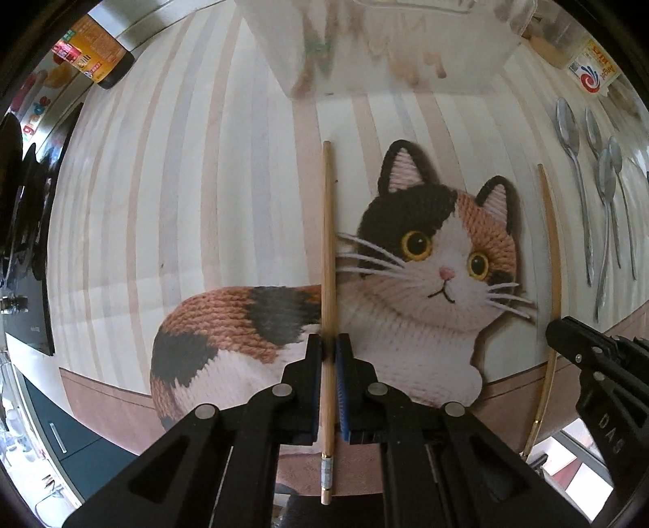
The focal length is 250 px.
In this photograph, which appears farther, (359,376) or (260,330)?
(260,330)

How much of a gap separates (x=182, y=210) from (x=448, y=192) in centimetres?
16.4

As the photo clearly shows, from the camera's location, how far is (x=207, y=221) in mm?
137

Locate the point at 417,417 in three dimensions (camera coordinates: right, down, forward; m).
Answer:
(0.026, 0.041, 0.060)

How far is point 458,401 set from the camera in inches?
4.71

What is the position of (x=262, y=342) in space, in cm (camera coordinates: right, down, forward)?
(-3.6, 3.7, 13.2)

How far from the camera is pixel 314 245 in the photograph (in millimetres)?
130

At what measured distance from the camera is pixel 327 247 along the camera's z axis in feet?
0.418

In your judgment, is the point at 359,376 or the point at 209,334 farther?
the point at 209,334

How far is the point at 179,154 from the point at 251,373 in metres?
0.157

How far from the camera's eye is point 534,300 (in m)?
0.117

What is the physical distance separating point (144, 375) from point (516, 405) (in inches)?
10.59

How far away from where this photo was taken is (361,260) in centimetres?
12.8

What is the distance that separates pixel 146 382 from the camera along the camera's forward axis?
14.0cm

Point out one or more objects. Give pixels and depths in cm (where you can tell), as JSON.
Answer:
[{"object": "dark sauce bottle", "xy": [97, 53]}, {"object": "wooden chopstick", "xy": [328, 244], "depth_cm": 12.7}, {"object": "cat-print table mat", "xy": [182, 203], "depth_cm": 13.9}, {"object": "labelled jar", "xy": [588, 61]}, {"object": "translucent plastic container", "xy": [385, 45]}]

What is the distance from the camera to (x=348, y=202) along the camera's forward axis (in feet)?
0.424

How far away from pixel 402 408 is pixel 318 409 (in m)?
0.027
